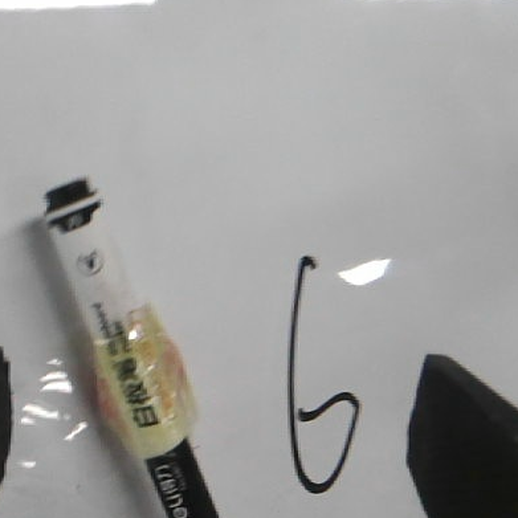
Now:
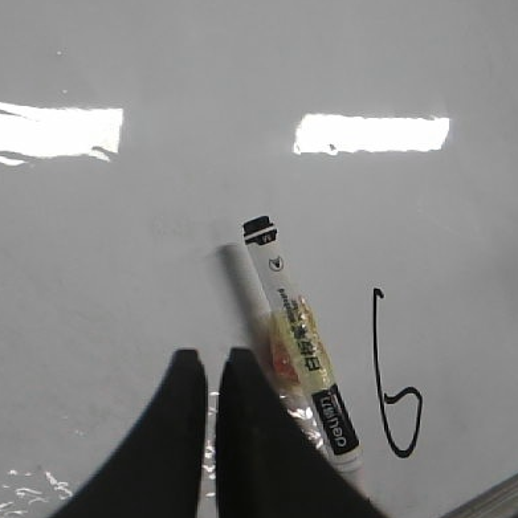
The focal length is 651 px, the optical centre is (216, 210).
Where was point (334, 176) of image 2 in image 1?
[246, 92]
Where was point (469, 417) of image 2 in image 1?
hidden
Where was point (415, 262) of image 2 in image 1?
[371, 215]
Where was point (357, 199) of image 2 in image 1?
[283, 126]
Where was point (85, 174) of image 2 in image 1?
out of view
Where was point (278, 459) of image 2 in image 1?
on the gripper
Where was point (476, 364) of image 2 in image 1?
[449, 351]
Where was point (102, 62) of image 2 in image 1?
out of view
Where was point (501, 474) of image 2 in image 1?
hidden
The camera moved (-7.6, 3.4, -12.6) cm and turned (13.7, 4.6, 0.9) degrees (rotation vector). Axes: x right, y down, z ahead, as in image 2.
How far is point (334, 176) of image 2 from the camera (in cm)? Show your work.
Same point in image 1: (246, 92)
Lens distortion: small
With the camera's turn undone = (246, 92) rotated by (-13.7, -4.6, -0.9) degrees = (193, 249)
Parallax in x = 193 - 334 = -141 px
Pixels from centre = 193 - 216 = -23 px
Depth = (focal length * move right - pixels from centre * move ahead) / parallax = (651 * (-7.6) - (-23) * (-12.6)) / (-141) = (-4947.6 - 289.8) / (-141) = -5237.4 / (-141) = 37.1 cm
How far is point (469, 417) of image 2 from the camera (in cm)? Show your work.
Same point in image 1: hidden, so can't triangulate
Depth: about 38.4 cm
